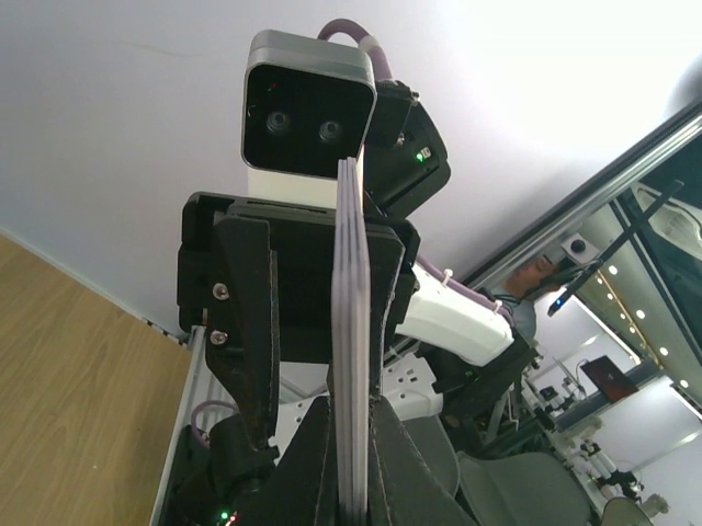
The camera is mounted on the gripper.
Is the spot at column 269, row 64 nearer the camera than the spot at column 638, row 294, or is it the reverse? The spot at column 269, row 64
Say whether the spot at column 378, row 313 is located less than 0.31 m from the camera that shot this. Yes
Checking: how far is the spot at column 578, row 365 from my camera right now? ~3.45 m
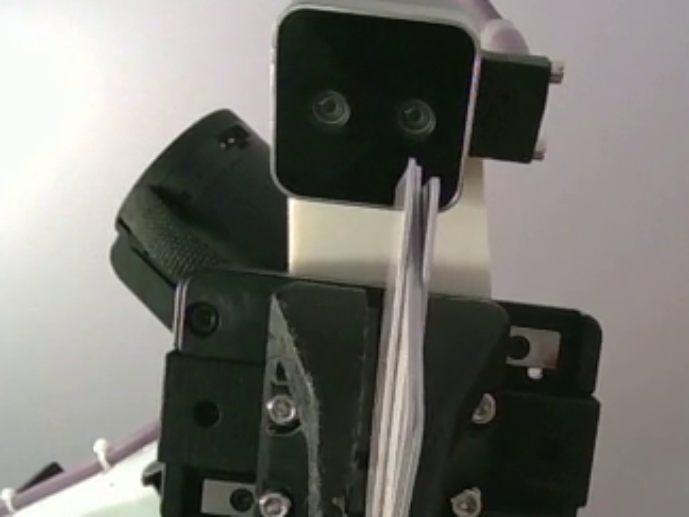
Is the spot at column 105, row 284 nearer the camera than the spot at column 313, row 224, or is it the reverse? The spot at column 313, row 224
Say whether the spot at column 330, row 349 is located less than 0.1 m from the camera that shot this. No
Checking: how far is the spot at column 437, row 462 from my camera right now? ~0.13 m
